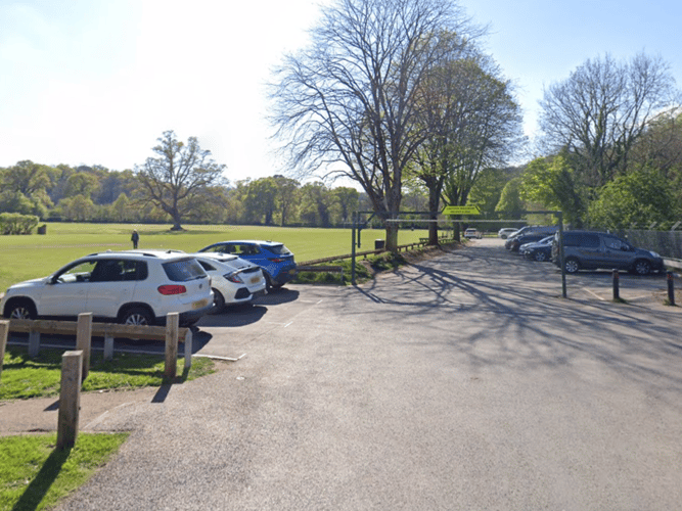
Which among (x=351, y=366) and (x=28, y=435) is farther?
(x=351, y=366)

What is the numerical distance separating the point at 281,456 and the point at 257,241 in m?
12.2

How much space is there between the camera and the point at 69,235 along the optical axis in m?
57.1

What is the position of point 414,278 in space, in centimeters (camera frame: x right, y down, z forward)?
(324, 101, 2116)

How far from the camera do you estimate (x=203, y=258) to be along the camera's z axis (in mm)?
12206

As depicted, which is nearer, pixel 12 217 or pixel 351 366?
pixel 351 366

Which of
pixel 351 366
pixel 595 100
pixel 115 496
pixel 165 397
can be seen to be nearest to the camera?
pixel 115 496

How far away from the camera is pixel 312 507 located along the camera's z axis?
3694 mm

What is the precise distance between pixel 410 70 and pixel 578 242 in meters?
13.0

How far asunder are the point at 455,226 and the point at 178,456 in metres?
45.4

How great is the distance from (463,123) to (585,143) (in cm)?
2028

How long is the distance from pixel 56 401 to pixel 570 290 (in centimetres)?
1597

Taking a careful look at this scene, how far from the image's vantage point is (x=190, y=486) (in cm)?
400

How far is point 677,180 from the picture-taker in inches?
1227

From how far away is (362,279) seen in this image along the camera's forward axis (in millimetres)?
19961

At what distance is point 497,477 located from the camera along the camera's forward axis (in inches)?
162

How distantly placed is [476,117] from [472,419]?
26.1m

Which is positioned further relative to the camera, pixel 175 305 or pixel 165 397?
pixel 175 305

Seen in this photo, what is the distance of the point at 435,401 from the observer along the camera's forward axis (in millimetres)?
6012

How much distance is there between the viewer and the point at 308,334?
9.86 m

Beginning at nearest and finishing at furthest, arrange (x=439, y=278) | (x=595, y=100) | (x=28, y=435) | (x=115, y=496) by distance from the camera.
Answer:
(x=115, y=496) → (x=28, y=435) → (x=439, y=278) → (x=595, y=100)

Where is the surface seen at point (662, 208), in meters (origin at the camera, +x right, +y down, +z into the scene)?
(18.46, -2.67, 27.57)

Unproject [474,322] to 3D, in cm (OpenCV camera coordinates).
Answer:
(314, 157, 1129)
